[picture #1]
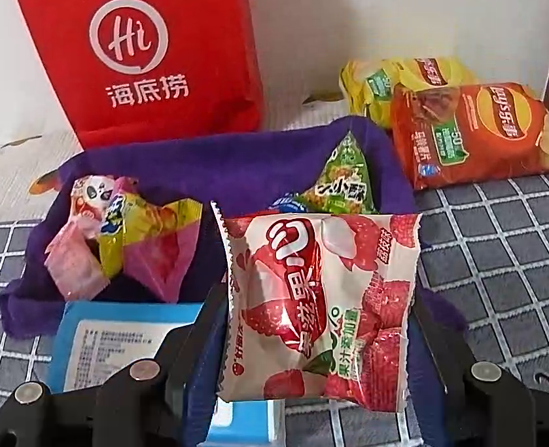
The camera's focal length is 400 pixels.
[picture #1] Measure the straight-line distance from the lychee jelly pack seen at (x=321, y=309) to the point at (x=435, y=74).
40.9 cm

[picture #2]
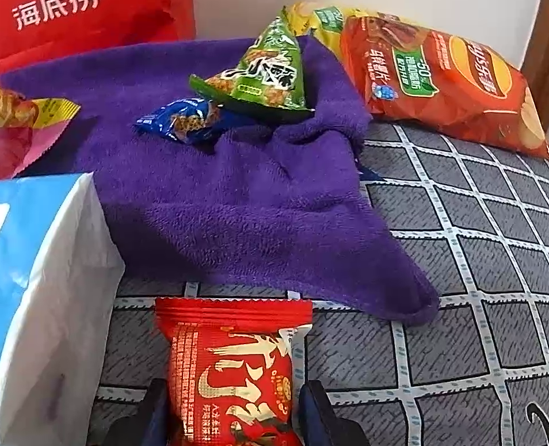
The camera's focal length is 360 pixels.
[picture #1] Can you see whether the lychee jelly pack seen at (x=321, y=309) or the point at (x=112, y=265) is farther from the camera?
the point at (x=112, y=265)

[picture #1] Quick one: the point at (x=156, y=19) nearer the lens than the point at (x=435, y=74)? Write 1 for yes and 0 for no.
1

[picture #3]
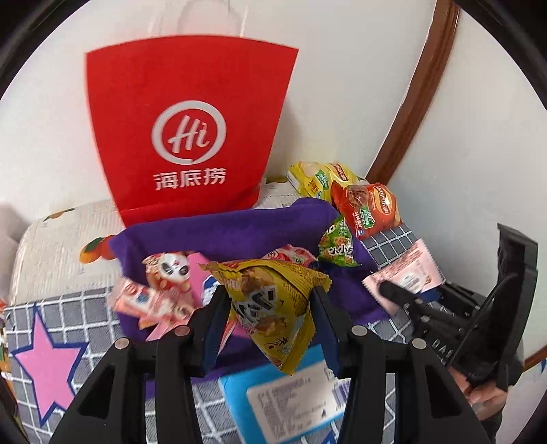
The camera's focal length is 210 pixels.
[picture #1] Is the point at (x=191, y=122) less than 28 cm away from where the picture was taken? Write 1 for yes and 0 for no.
0

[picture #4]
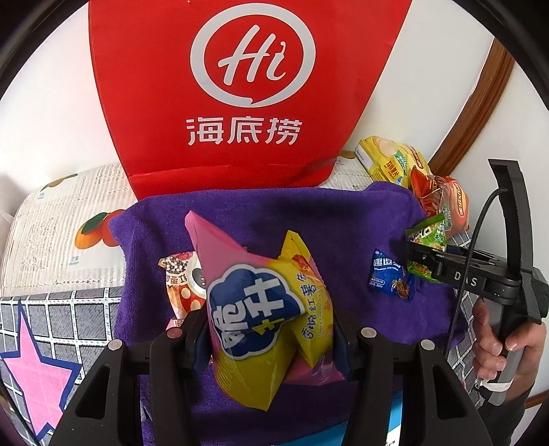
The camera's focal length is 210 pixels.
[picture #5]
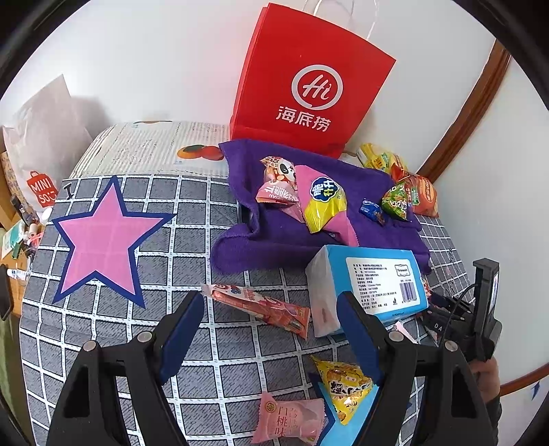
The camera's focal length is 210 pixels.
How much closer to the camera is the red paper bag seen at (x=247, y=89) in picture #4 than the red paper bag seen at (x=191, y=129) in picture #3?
7.7 cm

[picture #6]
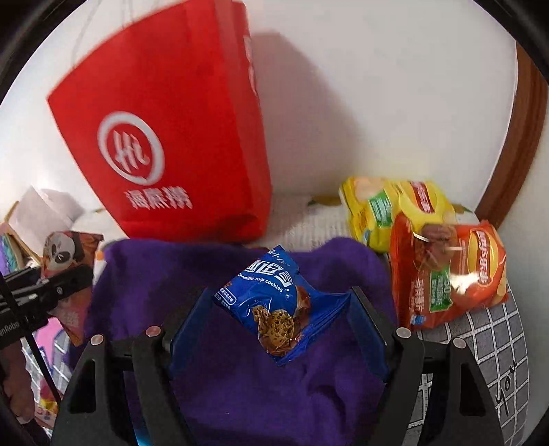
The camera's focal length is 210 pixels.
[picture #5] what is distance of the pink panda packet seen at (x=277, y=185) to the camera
26.2 cm

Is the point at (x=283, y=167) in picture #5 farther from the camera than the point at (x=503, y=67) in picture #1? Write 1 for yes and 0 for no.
0

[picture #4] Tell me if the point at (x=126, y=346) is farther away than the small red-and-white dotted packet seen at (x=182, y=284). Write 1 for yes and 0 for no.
0

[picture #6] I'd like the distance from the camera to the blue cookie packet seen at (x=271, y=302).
10.1 cm

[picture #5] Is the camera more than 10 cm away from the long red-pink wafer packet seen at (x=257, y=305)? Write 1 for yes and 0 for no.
1

